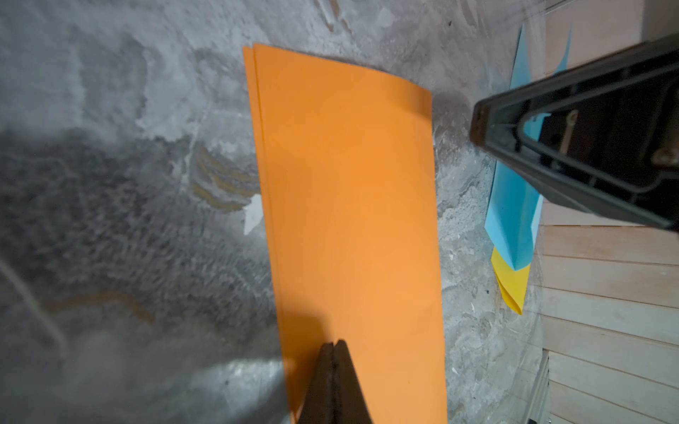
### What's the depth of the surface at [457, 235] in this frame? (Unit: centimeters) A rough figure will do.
18 cm.

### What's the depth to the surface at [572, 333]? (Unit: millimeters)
506 mm.

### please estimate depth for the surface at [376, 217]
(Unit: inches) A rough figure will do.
5 in.

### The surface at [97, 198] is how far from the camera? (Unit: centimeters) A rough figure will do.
5 cm.

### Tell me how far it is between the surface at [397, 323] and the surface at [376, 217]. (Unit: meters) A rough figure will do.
0.06 m.

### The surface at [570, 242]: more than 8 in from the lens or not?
Yes.

